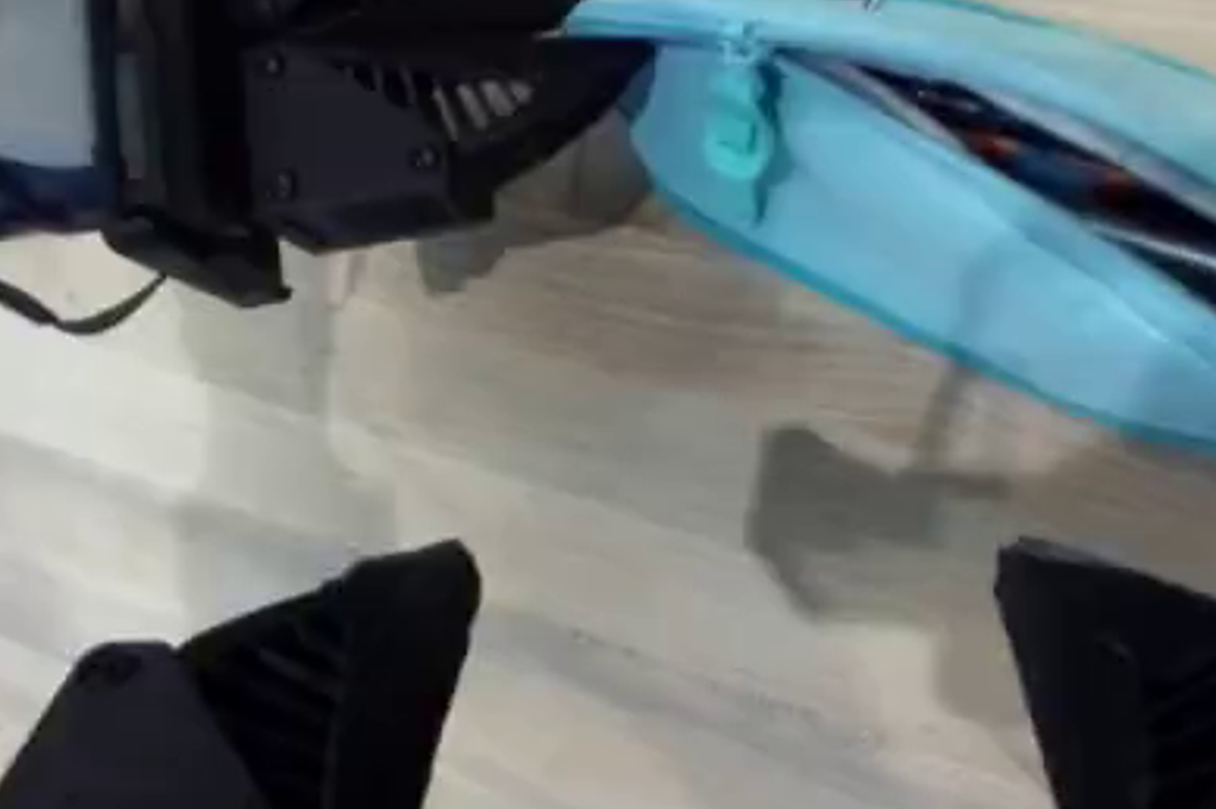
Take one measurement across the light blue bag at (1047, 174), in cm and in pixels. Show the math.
Real size ≈ 8.4 cm
Edge pixels: (981, 367), (1095, 39)
Apparent size = √((1095 − 981)² + (367 − 39)²) = 347 px
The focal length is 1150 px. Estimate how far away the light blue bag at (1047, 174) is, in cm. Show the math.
Distance = focal length × real size ÷ apparent size = 1150 × 8.4 ÷ 347 = 27.8 cm
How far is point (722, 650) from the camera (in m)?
0.375
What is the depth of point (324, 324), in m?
0.412
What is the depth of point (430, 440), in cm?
40.3
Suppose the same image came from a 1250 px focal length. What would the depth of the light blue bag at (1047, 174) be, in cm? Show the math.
Distance = focal length × real size ÷ apparent size = 1250 × 8.4 ÷ 347 = 30.3 cm
